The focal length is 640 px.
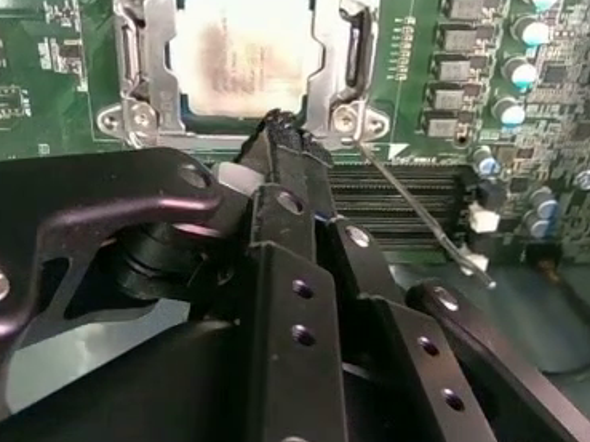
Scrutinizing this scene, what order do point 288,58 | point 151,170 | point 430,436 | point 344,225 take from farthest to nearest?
point 288,58 > point 344,225 > point 151,170 > point 430,436

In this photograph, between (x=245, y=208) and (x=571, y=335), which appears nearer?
(x=245, y=208)

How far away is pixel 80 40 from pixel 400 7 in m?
0.10

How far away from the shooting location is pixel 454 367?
9.5 cm

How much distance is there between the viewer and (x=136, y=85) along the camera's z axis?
0.676 ft

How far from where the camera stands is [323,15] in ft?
0.64

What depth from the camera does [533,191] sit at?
0.814 ft

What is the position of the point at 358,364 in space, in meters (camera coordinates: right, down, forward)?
(0.010, 0.022, 0.100)

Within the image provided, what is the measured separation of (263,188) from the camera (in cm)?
12.1

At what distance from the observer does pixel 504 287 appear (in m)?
0.26

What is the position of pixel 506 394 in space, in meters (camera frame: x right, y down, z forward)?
(0.033, 0.028, 0.105)

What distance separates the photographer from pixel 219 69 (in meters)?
0.20

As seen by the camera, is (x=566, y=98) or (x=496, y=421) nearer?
(x=496, y=421)

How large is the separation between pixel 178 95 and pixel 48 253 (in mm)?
134

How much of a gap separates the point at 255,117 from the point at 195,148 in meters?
0.03

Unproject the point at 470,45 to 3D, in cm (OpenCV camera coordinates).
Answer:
(5.6, -5.6, 20.7)

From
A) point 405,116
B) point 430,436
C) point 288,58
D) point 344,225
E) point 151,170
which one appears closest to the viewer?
point 430,436

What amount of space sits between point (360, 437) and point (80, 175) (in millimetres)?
54

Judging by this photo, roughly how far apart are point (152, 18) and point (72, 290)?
0.12 metres

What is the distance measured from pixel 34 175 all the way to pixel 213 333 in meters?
0.03

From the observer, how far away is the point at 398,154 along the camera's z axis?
23.5cm

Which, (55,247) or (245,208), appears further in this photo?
(245,208)

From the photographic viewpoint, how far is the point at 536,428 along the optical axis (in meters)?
0.10
